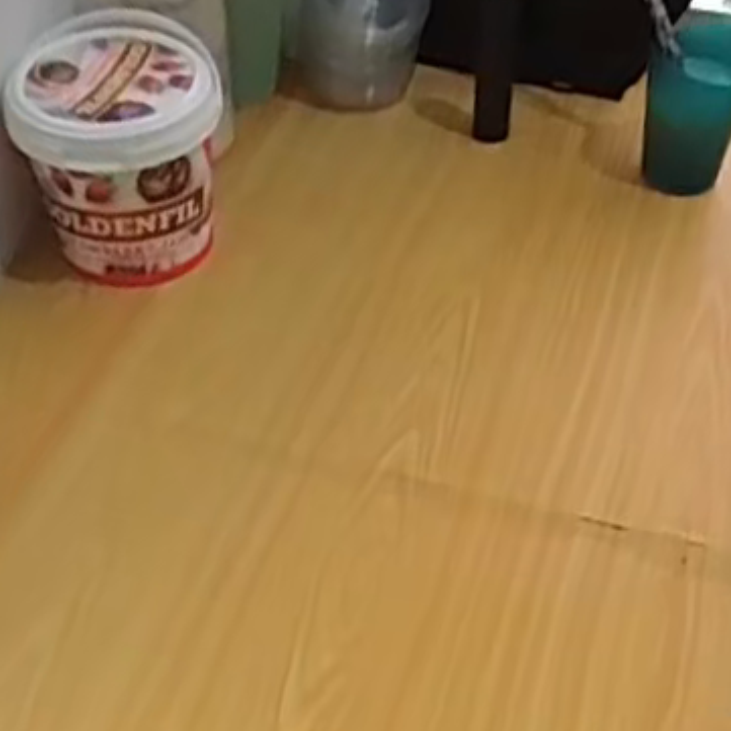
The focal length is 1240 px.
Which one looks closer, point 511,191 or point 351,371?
point 351,371

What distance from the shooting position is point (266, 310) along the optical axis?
84.2 cm

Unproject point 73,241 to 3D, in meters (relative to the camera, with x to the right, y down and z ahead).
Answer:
(-0.190, -0.080, 0.841)

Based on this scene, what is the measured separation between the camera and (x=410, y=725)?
24.42 inches

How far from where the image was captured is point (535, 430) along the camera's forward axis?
79.9cm

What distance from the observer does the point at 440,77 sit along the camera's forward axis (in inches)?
38.86

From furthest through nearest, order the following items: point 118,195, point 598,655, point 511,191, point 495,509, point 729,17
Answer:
point 729,17, point 511,191, point 118,195, point 495,509, point 598,655

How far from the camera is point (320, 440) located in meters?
0.794

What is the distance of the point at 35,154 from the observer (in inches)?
31.17

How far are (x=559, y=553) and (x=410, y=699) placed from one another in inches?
4.77

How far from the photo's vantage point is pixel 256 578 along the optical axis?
0.713 m

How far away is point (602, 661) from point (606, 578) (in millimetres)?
47

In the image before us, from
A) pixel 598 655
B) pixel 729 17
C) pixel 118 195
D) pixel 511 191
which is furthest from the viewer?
pixel 729 17

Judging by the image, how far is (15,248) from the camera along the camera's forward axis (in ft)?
2.874

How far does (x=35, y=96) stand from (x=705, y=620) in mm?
509

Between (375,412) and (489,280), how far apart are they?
152 millimetres

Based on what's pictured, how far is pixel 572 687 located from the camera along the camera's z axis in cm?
63.7

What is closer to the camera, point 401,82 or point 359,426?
point 359,426

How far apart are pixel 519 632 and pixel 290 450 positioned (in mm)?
207

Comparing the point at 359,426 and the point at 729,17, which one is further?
the point at 729,17

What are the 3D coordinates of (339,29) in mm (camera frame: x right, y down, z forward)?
(-19, -252, 952)

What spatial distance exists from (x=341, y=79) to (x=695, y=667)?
0.531 metres

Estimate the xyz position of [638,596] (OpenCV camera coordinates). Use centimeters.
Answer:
(15.1, 12.7, 66.8)
